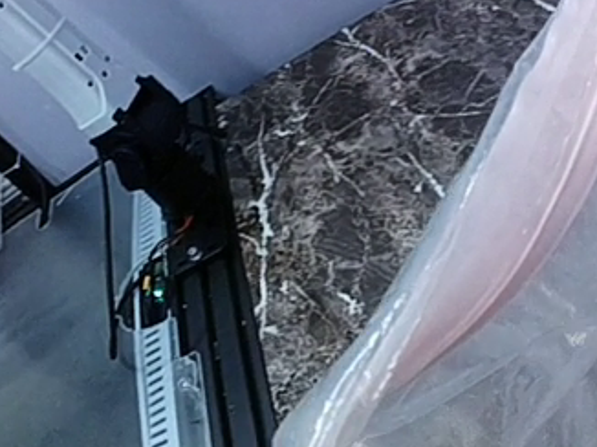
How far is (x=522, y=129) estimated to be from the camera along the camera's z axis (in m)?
0.088

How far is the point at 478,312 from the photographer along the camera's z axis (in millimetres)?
87

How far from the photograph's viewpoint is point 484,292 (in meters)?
0.086

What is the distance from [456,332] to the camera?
3.40 inches

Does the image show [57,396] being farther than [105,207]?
No

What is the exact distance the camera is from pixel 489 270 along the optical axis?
0.086 m

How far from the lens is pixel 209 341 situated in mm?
541

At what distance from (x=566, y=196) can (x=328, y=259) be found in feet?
1.467

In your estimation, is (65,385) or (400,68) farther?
(400,68)

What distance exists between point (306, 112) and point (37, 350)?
0.404 m

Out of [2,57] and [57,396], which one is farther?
[2,57]

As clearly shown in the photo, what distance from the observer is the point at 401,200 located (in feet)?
1.738

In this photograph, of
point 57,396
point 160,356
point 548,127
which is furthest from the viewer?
point 57,396

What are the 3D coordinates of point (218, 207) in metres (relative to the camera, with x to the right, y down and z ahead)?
(-0.082, -0.016, 0.643)

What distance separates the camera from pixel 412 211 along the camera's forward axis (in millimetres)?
515

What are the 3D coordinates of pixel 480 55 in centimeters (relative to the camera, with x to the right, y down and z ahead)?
(18.1, -16.5, 59.1)

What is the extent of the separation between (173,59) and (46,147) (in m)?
0.225

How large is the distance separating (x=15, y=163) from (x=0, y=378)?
1.011 ft

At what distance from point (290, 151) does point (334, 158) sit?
0.063 meters

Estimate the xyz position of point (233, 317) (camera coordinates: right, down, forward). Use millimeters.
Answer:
(-57, 82, 543)

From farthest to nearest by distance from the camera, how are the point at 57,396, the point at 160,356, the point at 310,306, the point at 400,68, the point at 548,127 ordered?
the point at 400,68 > the point at 57,396 > the point at 160,356 > the point at 310,306 > the point at 548,127

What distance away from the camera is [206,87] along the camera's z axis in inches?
31.68

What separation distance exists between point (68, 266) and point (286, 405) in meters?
0.390
